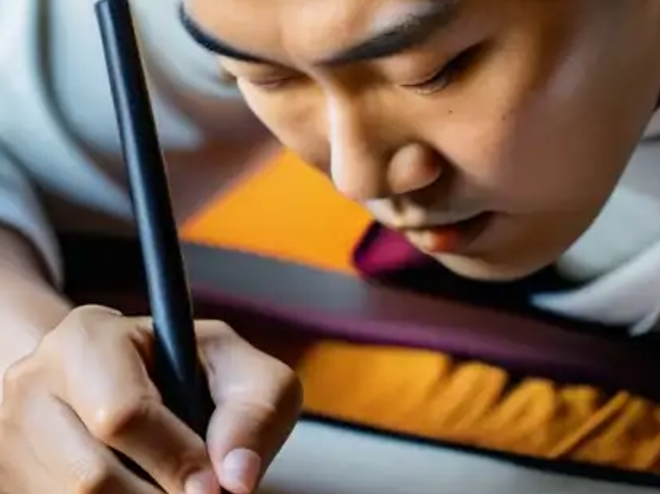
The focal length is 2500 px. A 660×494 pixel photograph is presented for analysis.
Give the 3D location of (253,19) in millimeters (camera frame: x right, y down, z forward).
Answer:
(-38, -111, 1230)

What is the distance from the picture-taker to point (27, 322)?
1456mm

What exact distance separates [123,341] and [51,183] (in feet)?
1.21

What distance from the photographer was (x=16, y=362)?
139 cm

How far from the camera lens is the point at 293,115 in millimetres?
1277

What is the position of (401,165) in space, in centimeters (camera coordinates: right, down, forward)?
(4, -4, 125)

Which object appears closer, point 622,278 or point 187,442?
point 187,442

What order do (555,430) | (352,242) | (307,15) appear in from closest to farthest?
(307,15) < (555,430) < (352,242)

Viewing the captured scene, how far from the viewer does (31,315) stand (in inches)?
57.6

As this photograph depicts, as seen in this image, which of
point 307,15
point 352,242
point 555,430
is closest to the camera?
point 307,15

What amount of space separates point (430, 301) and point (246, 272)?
0.45 ft

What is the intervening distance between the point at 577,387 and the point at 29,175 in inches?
15.2

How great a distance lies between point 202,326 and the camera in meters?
1.37

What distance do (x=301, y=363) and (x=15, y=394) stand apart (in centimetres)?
34

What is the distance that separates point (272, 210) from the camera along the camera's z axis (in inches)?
74.6

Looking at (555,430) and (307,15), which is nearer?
(307,15)

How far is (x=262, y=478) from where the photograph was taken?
144 centimetres

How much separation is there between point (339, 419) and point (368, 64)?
1.20ft

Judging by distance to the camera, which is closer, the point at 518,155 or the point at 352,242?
the point at 518,155

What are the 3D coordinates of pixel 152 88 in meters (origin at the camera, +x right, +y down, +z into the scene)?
(-0.12, -0.10, 1.66)

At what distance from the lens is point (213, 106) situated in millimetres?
1660

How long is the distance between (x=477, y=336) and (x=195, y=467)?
0.43 metres

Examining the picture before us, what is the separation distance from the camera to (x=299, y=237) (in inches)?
72.9
